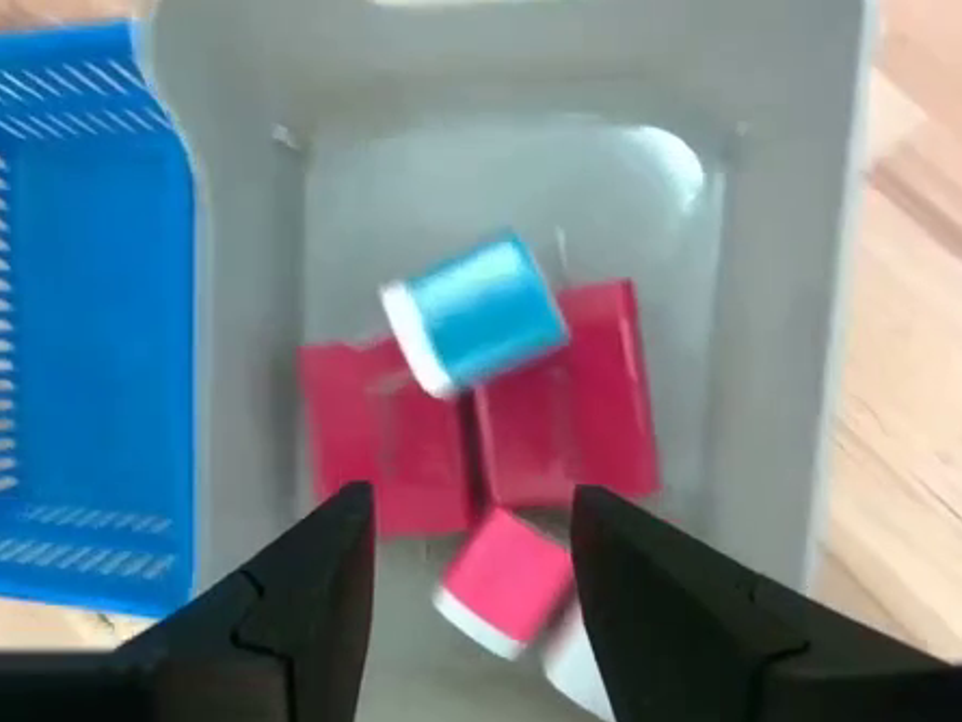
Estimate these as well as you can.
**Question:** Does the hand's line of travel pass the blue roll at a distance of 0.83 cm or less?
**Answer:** nope

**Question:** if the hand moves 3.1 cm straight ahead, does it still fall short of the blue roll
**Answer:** yep

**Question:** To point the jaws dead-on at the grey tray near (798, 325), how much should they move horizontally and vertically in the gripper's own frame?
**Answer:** That's 6.3 cm to the right and 2.1 cm up.

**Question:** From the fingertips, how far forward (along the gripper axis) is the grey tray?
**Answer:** The grey tray is 3.3 cm ahead.

